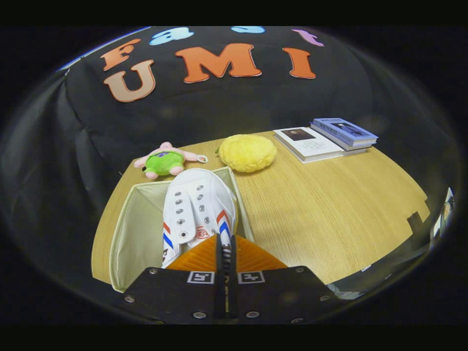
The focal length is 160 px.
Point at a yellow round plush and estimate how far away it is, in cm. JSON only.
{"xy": [247, 151], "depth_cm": 40.4}
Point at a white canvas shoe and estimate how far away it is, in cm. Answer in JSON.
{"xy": [200, 212], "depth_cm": 15.4}
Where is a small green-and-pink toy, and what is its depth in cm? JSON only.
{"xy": [163, 162], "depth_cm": 46.2}
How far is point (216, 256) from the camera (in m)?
0.100
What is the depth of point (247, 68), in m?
0.552
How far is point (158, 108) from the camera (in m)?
0.654
